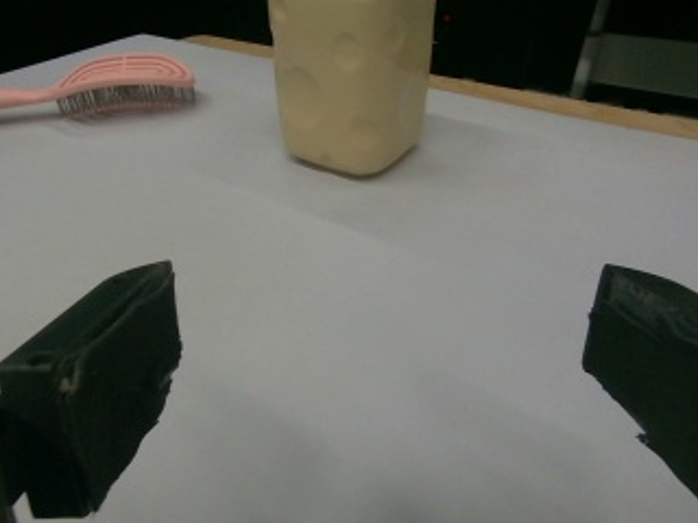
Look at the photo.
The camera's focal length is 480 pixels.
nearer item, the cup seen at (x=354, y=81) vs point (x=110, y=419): point (x=110, y=419)
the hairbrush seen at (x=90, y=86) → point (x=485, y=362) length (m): 0.377
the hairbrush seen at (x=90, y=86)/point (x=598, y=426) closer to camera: point (x=598, y=426)
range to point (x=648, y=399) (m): 0.076
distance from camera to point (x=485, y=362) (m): 0.197
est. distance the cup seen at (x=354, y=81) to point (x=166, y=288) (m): 0.219
